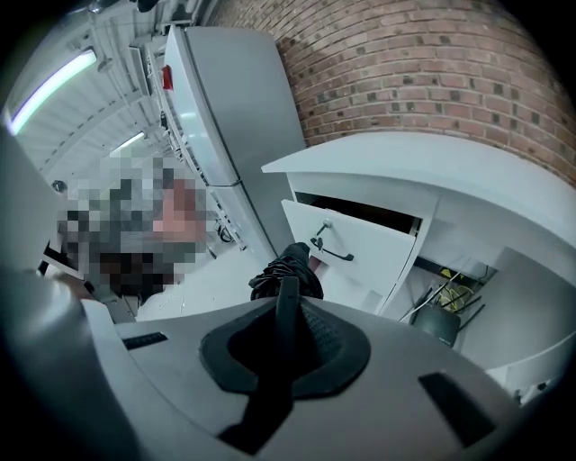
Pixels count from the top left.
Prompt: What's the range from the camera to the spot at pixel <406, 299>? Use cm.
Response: Maybe 56.3 cm.

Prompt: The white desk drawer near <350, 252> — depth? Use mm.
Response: That's 266 mm.

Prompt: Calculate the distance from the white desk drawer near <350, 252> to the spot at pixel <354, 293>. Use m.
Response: Around 0.272 m.

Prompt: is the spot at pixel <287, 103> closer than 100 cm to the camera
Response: Yes

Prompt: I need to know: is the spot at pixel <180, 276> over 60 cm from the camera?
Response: Yes

